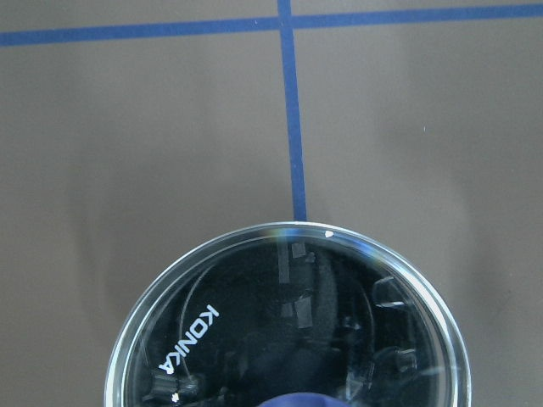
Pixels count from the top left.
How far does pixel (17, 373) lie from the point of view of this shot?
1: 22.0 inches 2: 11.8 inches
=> 2
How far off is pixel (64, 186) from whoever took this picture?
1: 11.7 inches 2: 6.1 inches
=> 1
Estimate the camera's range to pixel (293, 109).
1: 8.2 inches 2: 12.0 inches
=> 2
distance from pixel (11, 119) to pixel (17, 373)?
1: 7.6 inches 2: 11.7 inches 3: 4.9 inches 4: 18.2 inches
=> 1
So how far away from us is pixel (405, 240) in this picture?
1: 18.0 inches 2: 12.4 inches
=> 2
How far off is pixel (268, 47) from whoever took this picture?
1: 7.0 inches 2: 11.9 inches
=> 2
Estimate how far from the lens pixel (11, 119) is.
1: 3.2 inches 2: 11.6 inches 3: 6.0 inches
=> 2
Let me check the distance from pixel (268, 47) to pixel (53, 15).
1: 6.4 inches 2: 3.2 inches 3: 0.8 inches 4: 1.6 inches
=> 1
